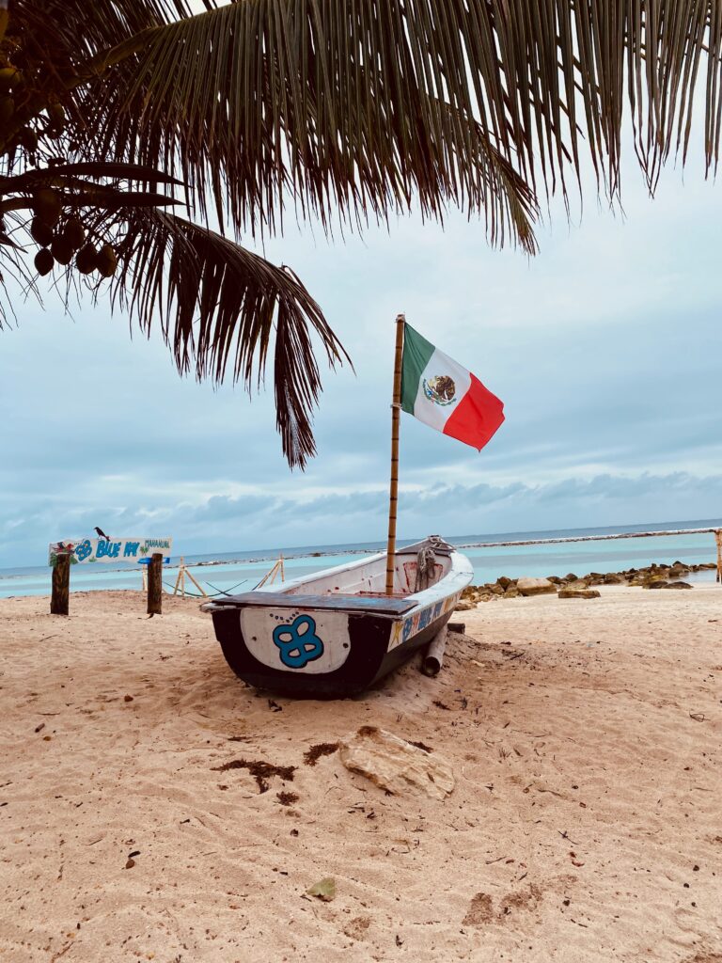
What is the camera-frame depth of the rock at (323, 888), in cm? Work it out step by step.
Edge pixels: (307, 890), (336, 890)
Real span parallel to the image plane: about 11.1 cm
Apparent span = 336 - 307 = 29 px
Focal length: about 610 px
Distance = focal length * real span / apparent span = 610 * 11.1 / 29 = 233.5 cm
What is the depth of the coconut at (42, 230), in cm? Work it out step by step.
Edge pixels: (42, 220), (42, 247)
Real span parallel to the image plane: about 13.1 cm
Apparent span = 247 - 220 = 27 px
Distance = focal length * real span / apparent span = 610 * 13.1 / 27 = 296.0 cm
